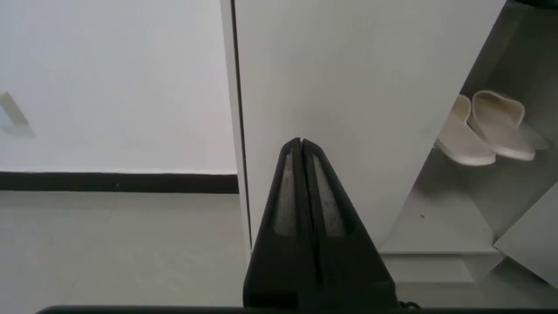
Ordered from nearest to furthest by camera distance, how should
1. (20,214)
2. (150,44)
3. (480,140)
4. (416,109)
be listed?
(416,109), (480,140), (150,44), (20,214)

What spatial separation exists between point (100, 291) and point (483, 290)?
70.9 centimetres

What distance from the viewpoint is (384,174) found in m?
0.333

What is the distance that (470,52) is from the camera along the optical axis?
240 mm

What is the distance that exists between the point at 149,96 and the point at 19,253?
0.416m

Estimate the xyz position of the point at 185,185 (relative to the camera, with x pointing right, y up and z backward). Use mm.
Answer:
(-210, -59, -665)

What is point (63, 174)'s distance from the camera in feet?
2.143

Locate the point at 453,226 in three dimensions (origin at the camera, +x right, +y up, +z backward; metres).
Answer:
(0.308, -0.116, -0.496)

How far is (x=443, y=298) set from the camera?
0.524m

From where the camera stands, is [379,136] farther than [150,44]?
No

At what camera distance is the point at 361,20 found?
22.0cm

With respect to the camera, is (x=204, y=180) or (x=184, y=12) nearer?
(x=184, y=12)

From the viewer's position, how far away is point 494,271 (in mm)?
561

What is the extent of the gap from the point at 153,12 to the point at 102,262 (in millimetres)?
469

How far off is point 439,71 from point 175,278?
1.744 ft

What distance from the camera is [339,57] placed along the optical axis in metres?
0.239

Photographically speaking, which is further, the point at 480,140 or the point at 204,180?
the point at 204,180

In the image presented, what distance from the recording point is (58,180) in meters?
0.665

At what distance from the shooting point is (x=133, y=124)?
572mm

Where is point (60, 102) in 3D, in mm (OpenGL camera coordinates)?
(-406, 108, -543)

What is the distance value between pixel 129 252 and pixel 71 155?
253 mm

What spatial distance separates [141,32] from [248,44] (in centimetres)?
32.1

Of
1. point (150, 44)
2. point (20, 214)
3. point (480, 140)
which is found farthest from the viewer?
point (20, 214)
